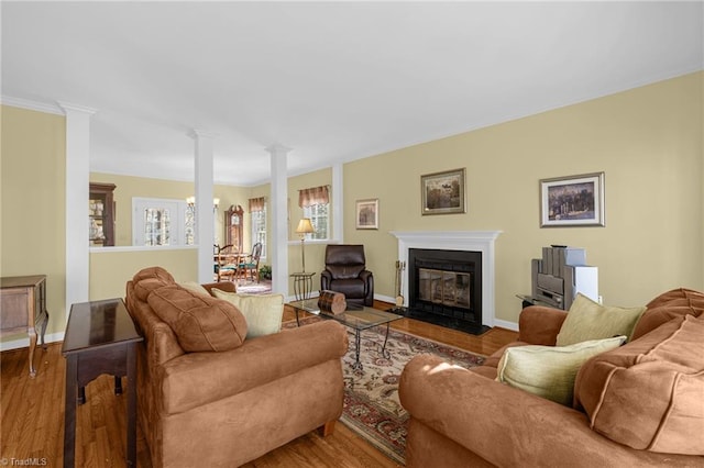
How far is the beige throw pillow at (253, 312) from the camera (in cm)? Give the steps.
Edges: (211, 293), (283, 299)
Actual size ≈ 39.7 cm
Apparent size = sqrt((283 - 211)^2 + (299 - 293)^2) = 72 px
Focal length ≈ 320 px
Depth = focal length * actual size / apparent size = 320 * 39.7 / 72 = 176.4 cm
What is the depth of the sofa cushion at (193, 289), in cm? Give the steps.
Edges: (176, 282), (211, 294)
Actual size ≈ 25.5 cm
Apparent size = sqrt((211 - 176)^2 + (294 - 282)^2) = 37 px
Depth = focal length * actual size / apparent size = 320 * 25.5 / 37 = 220.5 cm
